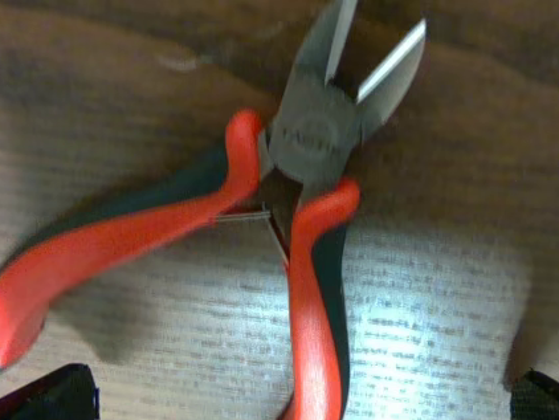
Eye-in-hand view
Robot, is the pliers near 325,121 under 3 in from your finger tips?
yes
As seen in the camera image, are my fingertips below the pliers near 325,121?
yes
